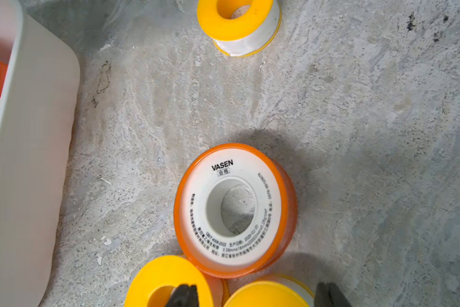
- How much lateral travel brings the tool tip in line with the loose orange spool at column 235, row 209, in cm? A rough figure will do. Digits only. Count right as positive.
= -1
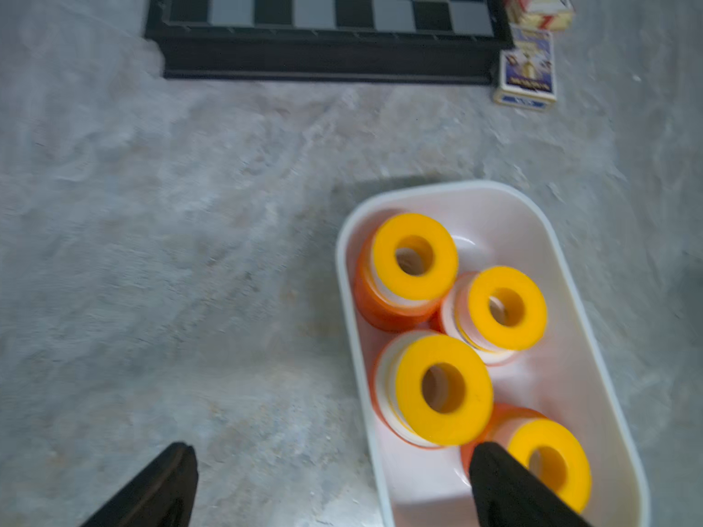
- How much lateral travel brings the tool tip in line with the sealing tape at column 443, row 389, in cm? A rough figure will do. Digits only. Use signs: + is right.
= +8
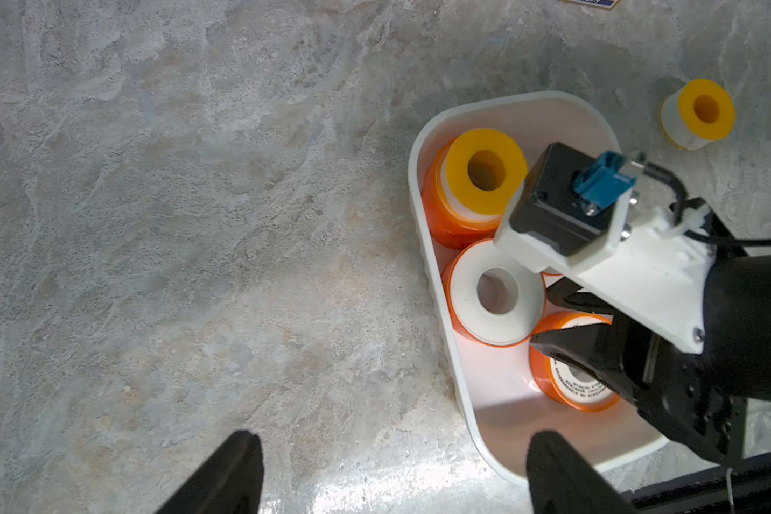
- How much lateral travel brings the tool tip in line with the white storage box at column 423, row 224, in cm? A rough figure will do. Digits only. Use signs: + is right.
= +2
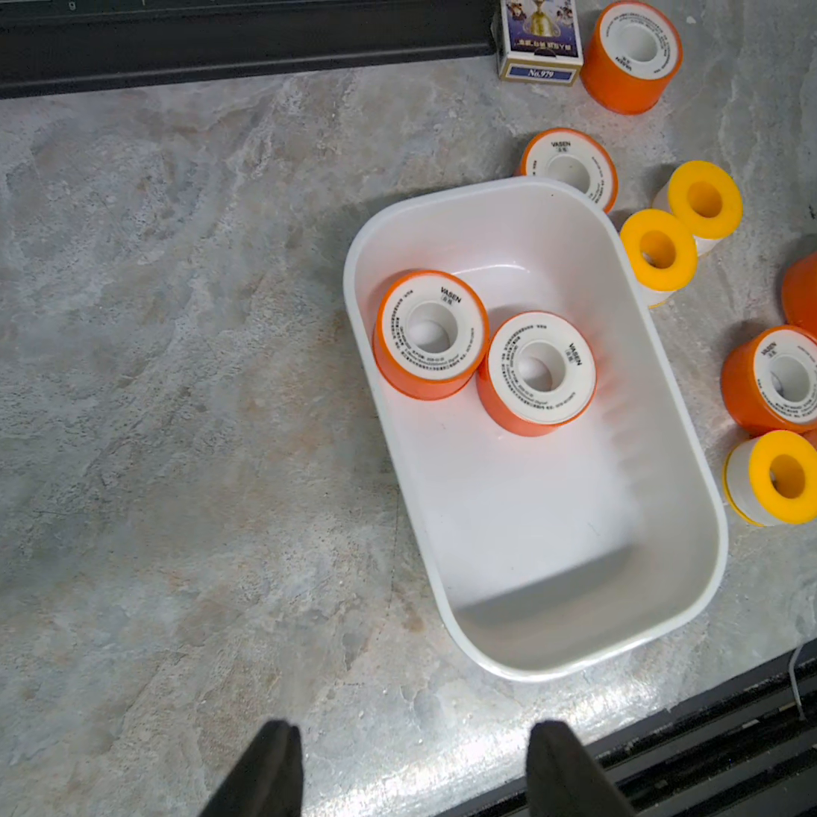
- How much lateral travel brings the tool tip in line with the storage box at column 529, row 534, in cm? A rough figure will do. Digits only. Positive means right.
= +7
